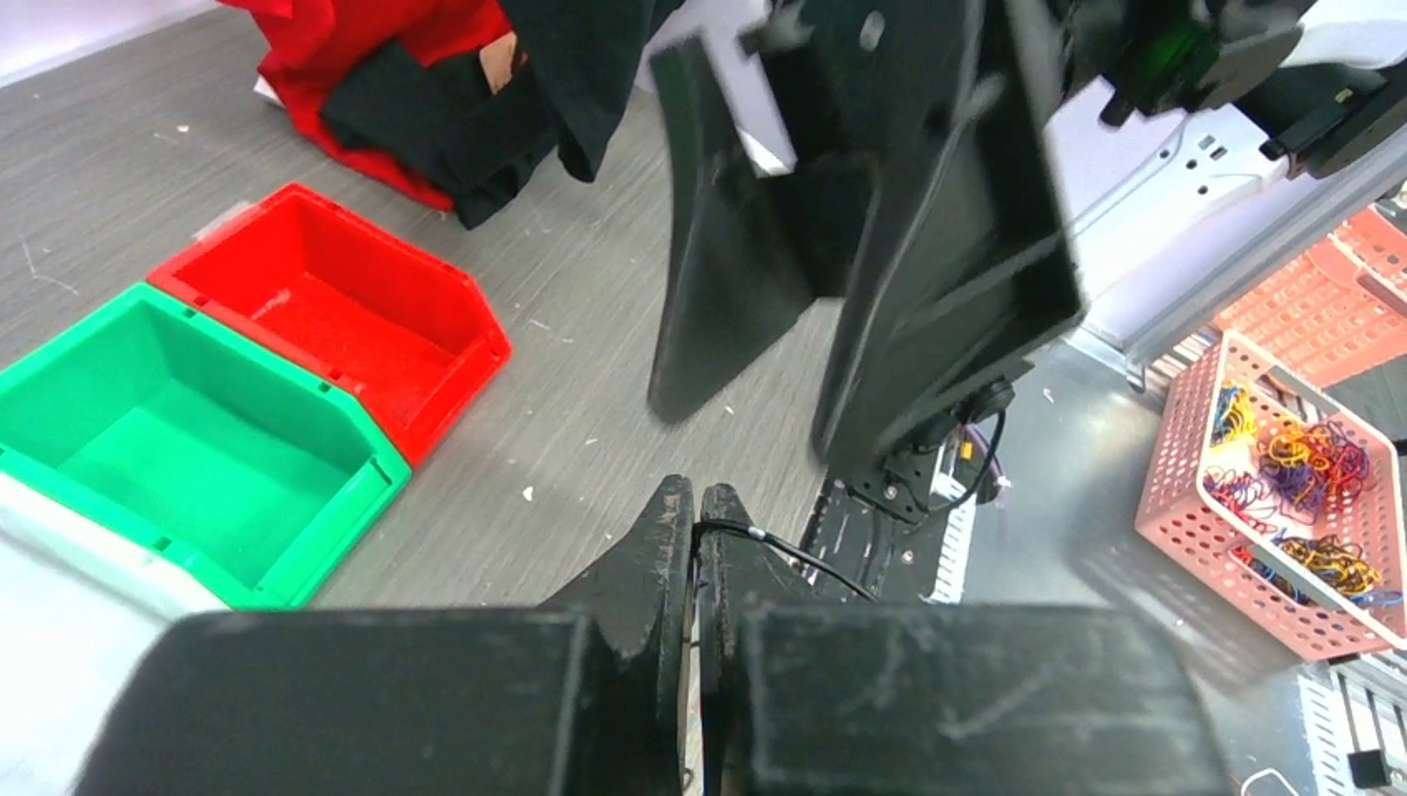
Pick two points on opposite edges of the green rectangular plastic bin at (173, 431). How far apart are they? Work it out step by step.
Actual size ~ 12.5 cm
Opposite edges: (134, 544), (252, 343)
Apparent size = sqrt((252 - 134)**2 + (544 - 343)**2) = 233 px
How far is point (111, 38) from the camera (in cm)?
60.6
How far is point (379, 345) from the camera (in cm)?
52.5
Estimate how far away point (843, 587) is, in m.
0.541
